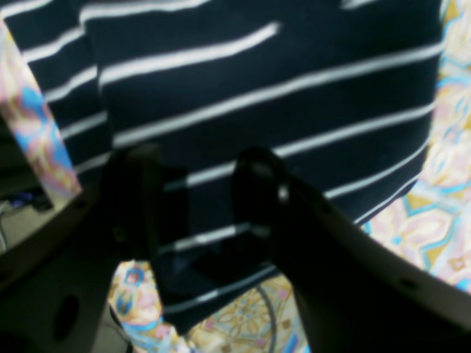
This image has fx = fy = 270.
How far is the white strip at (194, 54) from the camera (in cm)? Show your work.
Actual span: about 12.1 cm
Edges: (99, 80), (277, 32)
Span in the image = sqrt((277 - 99)^2 + (80 - 32)^2) = 184 px
Distance = focal length * actual span / span in the image = 270 * 12.1 / 184 = 17.8 cm
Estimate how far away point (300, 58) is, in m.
0.184
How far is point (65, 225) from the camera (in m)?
0.076
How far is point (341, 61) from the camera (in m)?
0.187
